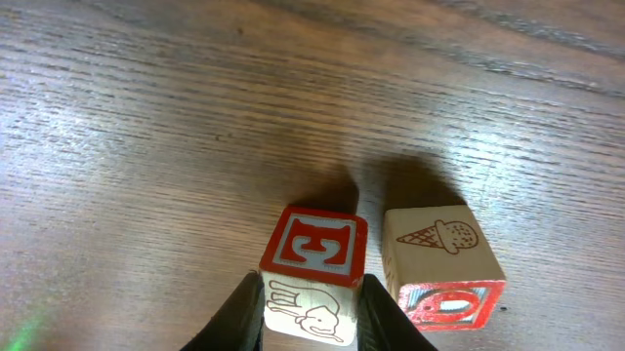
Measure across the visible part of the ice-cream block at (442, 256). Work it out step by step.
Real size ~ 4.0 cm
Edge pixels: (440, 206), (447, 330)
Apparent size = sqrt((447 - 440)**2 + (330 - 206)**2) = 124 px
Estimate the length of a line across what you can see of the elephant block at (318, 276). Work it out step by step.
Real size ~ 2.7 cm
Edge pixels: (261, 268), (361, 282)
Apparent size = sqrt((361 - 261)**2 + (282 - 268)**2) = 101 px
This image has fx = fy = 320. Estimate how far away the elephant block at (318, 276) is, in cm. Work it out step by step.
Distance = focal length * real size / apparent size = 320 * 2.7 / 101 = 8.6 cm
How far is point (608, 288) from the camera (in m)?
0.142
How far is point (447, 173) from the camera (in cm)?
10.3
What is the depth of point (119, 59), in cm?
8.2
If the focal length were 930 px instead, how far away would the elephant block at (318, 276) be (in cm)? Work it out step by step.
Distance = focal length * real size / apparent size = 930 * 2.7 / 101 = 24.9 cm
